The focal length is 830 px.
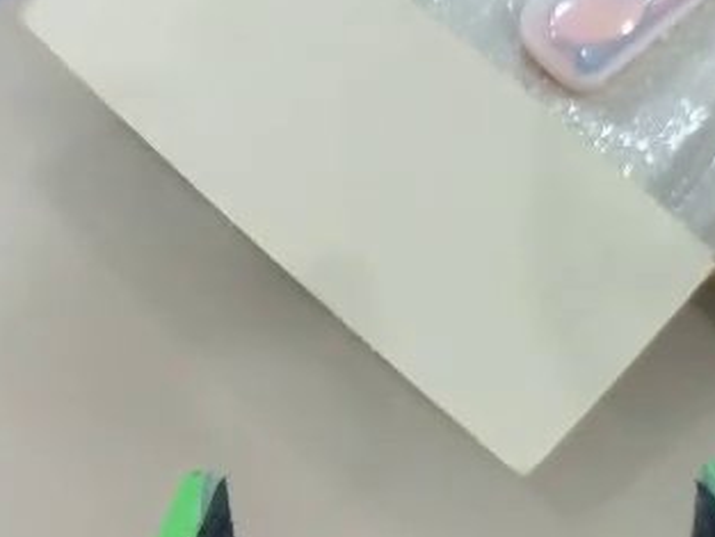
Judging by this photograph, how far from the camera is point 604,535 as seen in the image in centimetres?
40.3

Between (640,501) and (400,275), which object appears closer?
(400,275)

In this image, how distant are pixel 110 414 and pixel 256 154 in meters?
0.16

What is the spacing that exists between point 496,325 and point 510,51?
7.03 inches

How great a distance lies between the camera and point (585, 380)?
34.2 cm

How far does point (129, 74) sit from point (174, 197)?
0.08 meters

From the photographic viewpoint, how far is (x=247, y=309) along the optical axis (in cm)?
42.4

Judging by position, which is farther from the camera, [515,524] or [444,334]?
[515,524]

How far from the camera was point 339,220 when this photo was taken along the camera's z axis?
0.36 m

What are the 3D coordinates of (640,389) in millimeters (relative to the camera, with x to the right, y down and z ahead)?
(149, 65, 419)

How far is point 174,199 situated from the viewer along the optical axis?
0.43 metres

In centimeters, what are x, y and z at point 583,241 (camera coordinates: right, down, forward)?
(9.5, -1.2, 34.0)

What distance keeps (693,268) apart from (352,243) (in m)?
0.15

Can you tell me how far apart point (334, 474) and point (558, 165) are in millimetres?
188

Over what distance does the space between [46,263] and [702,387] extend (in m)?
0.36

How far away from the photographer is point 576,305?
34.2cm

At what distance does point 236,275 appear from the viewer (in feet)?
1.40

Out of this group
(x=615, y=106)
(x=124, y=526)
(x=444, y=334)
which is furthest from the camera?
(x=615, y=106)

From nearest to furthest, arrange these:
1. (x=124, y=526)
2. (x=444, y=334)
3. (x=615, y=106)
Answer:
1. (x=444, y=334)
2. (x=124, y=526)
3. (x=615, y=106)

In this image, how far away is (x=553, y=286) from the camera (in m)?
0.34

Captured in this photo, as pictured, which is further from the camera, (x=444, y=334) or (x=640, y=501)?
(x=640, y=501)

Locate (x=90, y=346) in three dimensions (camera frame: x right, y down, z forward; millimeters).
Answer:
(-141, 40, 419)

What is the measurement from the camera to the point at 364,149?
0.36 m
